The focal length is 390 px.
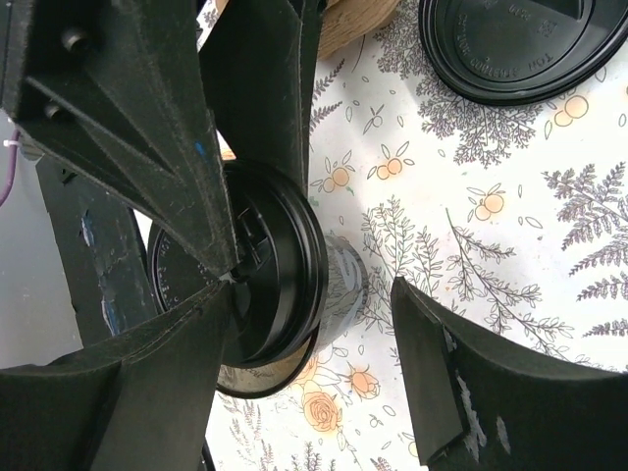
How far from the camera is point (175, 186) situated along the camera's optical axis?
0.384ft

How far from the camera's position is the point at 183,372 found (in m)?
0.097

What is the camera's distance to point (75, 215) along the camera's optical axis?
408 millimetres

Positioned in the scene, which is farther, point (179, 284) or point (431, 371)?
point (179, 284)

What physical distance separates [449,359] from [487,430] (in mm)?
19

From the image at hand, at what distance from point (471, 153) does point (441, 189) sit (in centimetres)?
2.6

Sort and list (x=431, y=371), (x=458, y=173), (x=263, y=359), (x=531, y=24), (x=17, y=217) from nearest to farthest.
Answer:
1. (x=431, y=371)
2. (x=263, y=359)
3. (x=531, y=24)
4. (x=458, y=173)
5. (x=17, y=217)

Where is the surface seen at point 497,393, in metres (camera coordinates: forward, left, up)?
(0.064, -0.031, -0.026)

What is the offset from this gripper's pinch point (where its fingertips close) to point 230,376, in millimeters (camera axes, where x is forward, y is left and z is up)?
(21, 36, -41)

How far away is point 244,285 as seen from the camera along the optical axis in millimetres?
143

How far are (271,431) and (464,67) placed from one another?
26.5 cm

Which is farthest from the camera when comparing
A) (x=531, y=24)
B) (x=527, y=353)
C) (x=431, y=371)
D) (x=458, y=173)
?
(x=458, y=173)

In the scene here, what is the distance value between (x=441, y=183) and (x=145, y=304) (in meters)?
0.279

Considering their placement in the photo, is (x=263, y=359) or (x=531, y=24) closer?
(x=263, y=359)

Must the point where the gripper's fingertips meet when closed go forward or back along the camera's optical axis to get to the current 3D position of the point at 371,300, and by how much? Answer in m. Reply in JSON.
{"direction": "forward", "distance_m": 0.093}

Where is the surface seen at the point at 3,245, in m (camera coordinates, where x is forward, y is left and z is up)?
(0.490, 0.400, -0.008)

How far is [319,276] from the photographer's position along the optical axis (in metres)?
0.145

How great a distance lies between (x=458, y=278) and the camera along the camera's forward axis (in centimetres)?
21.7

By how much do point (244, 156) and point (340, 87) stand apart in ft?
0.405

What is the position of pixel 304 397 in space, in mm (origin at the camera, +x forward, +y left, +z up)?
(265, 7, -109)

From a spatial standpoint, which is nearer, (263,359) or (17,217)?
(263,359)

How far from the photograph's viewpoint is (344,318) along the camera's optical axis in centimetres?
20.7

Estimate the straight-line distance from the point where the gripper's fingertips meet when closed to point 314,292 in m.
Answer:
0.005

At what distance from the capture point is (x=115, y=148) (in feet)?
0.396

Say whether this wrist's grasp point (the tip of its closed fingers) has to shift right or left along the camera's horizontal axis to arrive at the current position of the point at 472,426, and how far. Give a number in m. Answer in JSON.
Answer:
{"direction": "right", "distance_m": 0.032}

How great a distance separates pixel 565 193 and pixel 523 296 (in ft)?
0.185

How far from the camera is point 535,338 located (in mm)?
198
